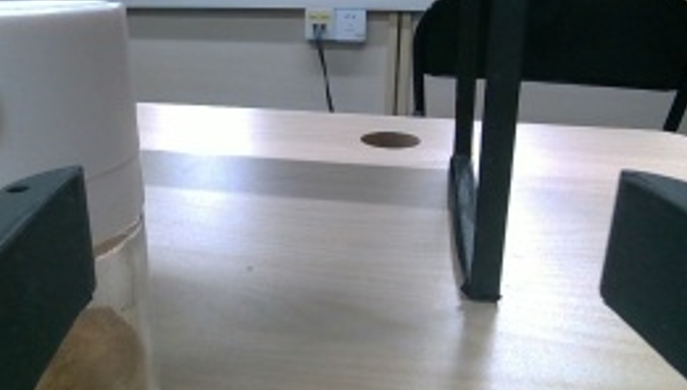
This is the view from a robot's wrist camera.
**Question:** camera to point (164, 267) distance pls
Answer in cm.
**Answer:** 31.4 centimetres

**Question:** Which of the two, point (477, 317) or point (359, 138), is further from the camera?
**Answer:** Point (359, 138)

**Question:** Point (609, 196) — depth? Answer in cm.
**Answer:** 44.0 centimetres

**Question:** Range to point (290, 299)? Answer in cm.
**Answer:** 29.0 centimetres

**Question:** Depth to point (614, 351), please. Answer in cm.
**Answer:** 26.1 centimetres

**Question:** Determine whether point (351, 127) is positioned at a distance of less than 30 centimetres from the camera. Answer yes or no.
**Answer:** No

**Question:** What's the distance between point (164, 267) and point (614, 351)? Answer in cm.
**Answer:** 22.3 centimetres

